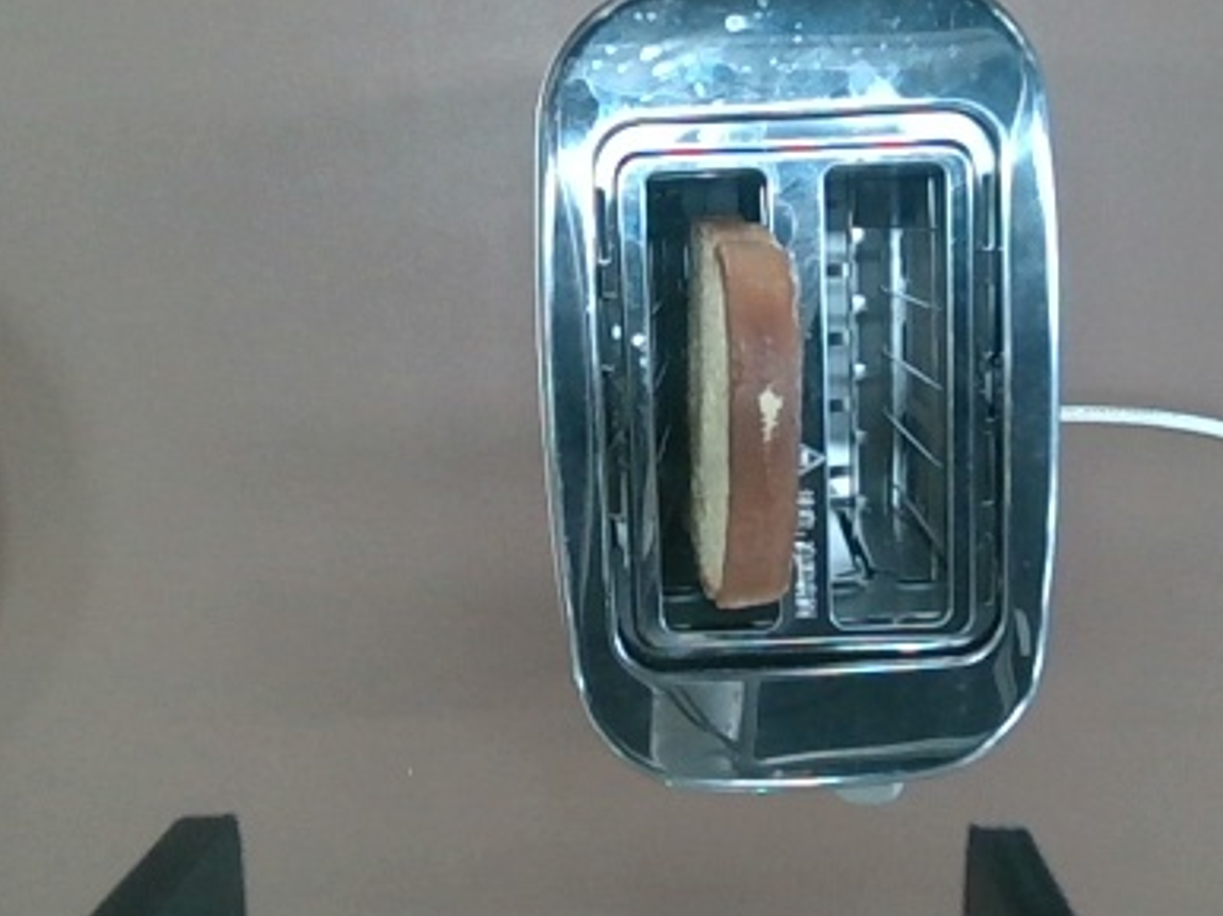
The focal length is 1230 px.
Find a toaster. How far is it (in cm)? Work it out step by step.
Position in the image: (850, 109)
Edge pixels: (544, 387), (1054, 377)
Size in the image = √((1054 - 544)² + (387 - 377)²) = 510 px
Actual size ≈ 15.3 cm
Distance = focal length × actual size / size in the image = 1230 × 15.3 / 510 = 36.9 cm
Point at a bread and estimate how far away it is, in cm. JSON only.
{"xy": [742, 277], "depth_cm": 31.7}
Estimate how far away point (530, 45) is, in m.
0.53
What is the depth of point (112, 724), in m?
0.57
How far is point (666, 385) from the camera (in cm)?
38.0
